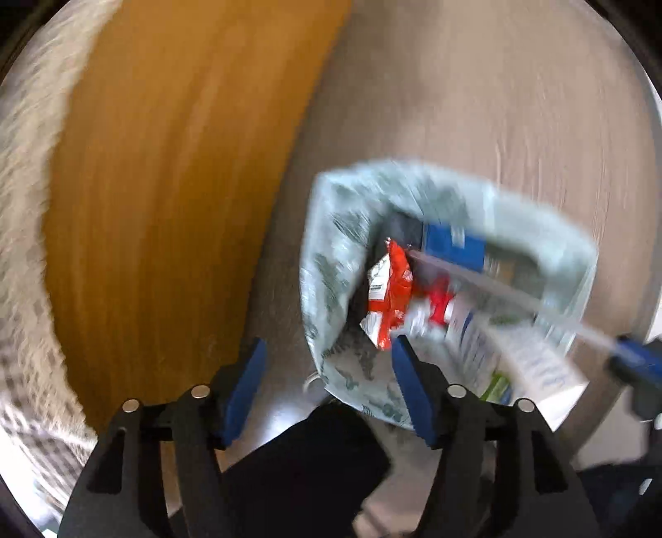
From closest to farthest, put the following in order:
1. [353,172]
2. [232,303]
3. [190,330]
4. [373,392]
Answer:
[353,172] < [373,392] < [190,330] < [232,303]

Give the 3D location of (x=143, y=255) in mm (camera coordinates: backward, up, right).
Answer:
(-156, 17, -139)

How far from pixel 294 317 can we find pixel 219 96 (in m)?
0.355

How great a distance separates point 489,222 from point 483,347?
131 mm

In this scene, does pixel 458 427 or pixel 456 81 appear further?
pixel 456 81

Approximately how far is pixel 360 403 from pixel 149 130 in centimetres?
25.8

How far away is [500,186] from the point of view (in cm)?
31.9

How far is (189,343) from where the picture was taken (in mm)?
260

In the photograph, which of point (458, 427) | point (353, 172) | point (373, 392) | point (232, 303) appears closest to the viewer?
point (458, 427)

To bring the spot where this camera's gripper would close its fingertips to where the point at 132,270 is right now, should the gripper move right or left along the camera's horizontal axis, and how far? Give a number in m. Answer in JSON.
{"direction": "left", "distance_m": 0.144}

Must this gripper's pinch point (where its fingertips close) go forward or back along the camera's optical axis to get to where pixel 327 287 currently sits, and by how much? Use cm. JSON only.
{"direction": "forward", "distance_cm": 7.2}

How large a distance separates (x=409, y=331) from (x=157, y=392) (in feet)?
1.035

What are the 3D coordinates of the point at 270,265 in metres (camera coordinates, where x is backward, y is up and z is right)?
(-0.429, 0.022, -0.097)

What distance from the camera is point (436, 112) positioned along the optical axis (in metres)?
0.319

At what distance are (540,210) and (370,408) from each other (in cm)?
22.0

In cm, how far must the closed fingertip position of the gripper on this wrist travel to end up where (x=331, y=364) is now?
9.4

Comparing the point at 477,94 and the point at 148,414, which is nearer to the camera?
the point at 148,414

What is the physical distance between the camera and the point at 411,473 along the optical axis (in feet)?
1.361

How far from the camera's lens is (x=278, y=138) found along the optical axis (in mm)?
295

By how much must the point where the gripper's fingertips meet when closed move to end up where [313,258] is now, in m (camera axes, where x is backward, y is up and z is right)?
(-0.057, 0.049, -0.011)

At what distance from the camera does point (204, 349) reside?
11.98 inches

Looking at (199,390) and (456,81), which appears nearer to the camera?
(199,390)

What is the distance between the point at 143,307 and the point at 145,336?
31mm

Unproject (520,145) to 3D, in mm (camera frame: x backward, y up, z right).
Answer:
(-291, 223, 324)

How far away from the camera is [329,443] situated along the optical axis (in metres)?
0.262

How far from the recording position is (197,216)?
0.206 metres

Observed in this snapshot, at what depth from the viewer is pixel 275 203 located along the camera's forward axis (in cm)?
41.0
